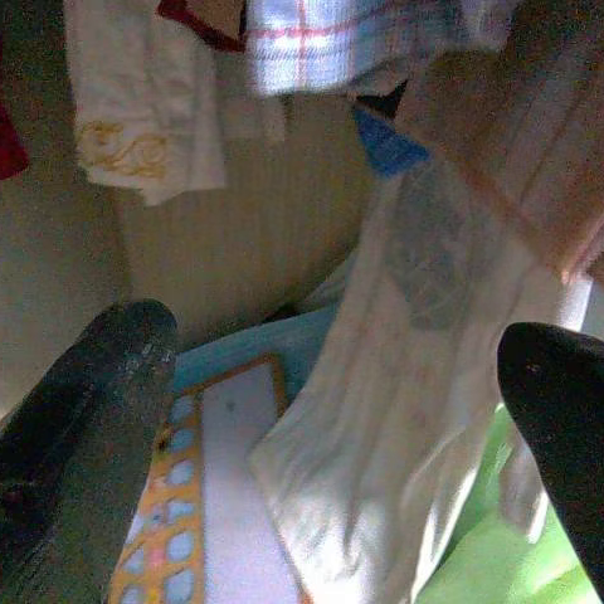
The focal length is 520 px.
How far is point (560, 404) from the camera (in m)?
0.082
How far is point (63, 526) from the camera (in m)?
0.059
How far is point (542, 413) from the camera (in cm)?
8.8
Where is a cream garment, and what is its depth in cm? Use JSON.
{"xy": [141, 69], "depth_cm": 33.6}
